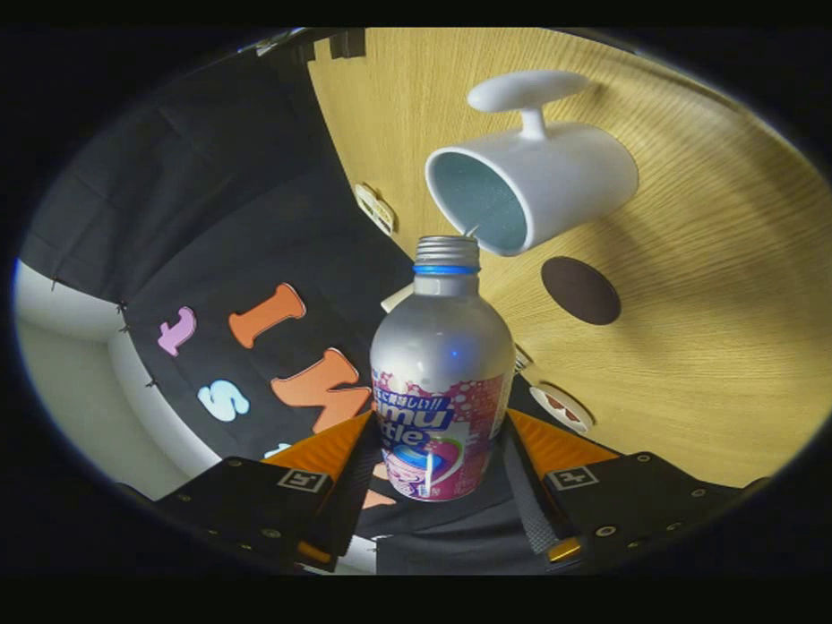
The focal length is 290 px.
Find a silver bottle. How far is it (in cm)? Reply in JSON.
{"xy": [444, 343], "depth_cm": 10.0}
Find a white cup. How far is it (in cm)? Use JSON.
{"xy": [524, 182], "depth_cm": 9.2}
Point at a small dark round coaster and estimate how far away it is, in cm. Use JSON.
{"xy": [579, 289], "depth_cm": 25.0}
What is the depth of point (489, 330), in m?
0.108
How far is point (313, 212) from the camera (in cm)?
73.7
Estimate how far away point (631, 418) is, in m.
0.312
